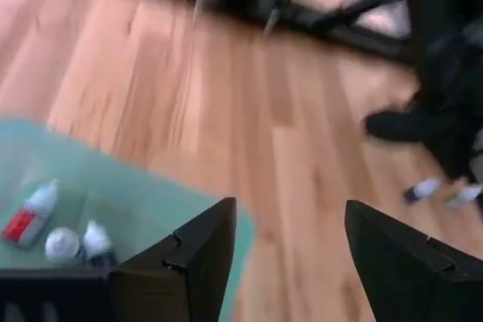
<question>Advance the TCP 20cm along its approach direction: would it remain short of the bin at (x=44, y=223)? Answer yes or no.</question>
<answer>No.</answer>
<question>Aligning with the bin at (x=44, y=223). Lateral correction? Vertical correction?</question>
<answer>Slide 18.3cm to the left and 6.2cm down.</answer>
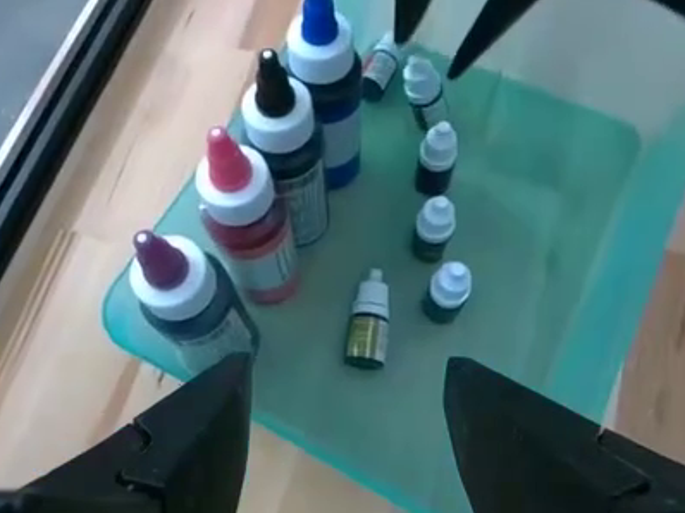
<question>Advance the TCP 11cm along its approach direction: would it remain short of the blue-topped bottle at (x=319, y=78)? Answer yes or no.</question>
<answer>Yes.</answer>
<question>Aligning with the blue-topped bottle at (x=319, y=78). Lateral correction? Vertical correction?</question>
<answer>Slide 0.6cm to the left and 5.8cm up.</answer>
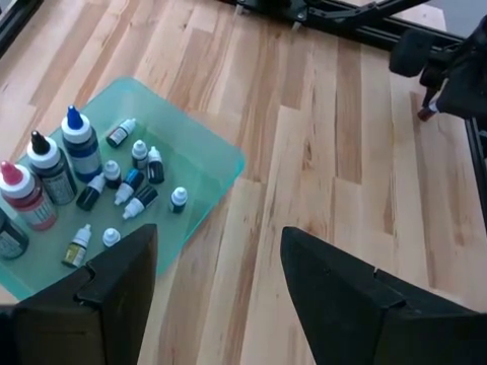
<question>Advance the TCP 59cm along its approach direction: would it remain short of the food coloring at (x=87, y=176)? Answer yes or no.</question>
<answer>No.</answer>
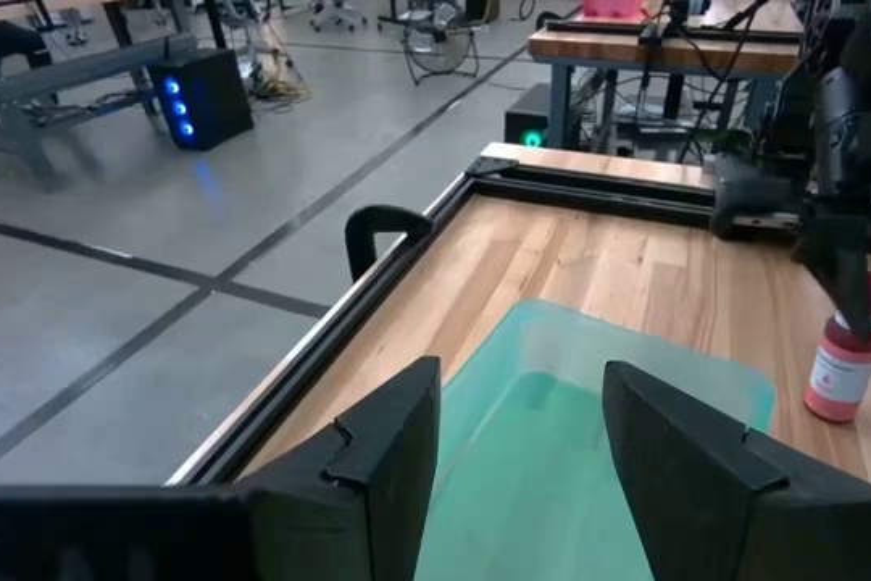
<question>Advance the TCP 50cm along its approach direction: would it remain short of the pink bottle at (x=839, y=370)? Answer yes or no.</question>
<answer>No.</answer>
